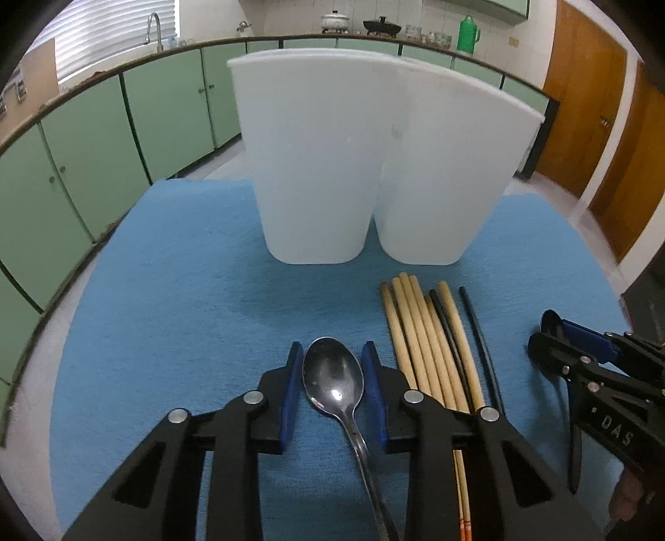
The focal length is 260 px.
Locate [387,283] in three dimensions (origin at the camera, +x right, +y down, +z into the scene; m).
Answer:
(0.037, 0.000, 0.167)

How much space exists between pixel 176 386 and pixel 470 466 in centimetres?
14.6

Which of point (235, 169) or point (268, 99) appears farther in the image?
point (235, 169)

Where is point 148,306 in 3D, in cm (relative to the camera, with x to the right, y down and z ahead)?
(-13.0, 1.7, 14.6)

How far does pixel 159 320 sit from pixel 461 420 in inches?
6.90

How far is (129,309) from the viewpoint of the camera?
14.3 cm

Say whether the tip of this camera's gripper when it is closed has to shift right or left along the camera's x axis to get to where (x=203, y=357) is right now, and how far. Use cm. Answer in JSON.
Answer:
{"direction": "left", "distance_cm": 7.5}

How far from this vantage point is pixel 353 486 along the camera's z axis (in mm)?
94

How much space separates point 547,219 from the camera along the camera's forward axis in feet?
0.839

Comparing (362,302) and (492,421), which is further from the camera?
(362,302)

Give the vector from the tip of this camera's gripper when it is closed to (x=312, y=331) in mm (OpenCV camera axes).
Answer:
(-11, -7, 14)

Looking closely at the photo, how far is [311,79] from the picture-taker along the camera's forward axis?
2.49 inches

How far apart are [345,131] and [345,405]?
11.7 cm

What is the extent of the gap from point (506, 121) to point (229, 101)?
1.721 m

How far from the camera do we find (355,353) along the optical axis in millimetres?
137

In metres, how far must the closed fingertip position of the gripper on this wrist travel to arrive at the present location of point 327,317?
0.025

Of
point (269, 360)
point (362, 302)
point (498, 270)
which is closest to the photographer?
point (269, 360)

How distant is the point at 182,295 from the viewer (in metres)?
0.153

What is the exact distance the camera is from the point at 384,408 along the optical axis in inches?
3.15

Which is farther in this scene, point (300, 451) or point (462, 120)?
point (300, 451)

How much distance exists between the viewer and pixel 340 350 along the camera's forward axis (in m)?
0.125

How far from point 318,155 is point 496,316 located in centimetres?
15.8

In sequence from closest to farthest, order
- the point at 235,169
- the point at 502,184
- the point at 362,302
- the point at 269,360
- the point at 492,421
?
the point at 492,421
the point at 502,184
the point at 269,360
the point at 362,302
the point at 235,169

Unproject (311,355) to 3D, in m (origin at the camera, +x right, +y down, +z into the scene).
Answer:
(-0.010, 0.036, 0.124)

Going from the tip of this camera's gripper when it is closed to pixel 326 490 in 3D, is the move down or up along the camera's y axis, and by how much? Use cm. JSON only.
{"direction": "down", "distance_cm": 6.4}

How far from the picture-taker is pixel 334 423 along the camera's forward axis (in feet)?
0.374

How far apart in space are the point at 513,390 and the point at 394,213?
13.7 cm
